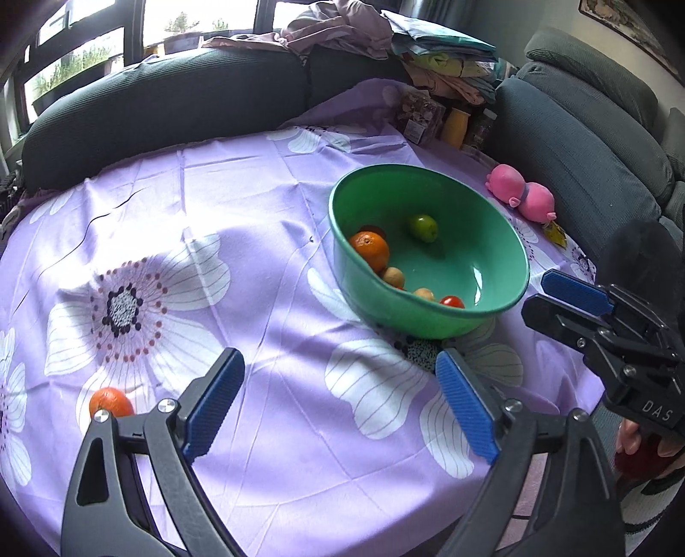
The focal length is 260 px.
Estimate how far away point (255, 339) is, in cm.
20.6
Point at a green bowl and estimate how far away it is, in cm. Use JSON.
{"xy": [476, 260], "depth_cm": 28.8}
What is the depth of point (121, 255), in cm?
20.2
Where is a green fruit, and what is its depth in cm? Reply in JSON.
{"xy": [422, 225], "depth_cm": 29.8}
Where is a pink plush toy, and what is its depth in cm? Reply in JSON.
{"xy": [505, 182], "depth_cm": 45.2}
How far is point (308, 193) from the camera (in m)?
0.322
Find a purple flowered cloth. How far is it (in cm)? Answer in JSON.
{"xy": [177, 256], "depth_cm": 21.2}
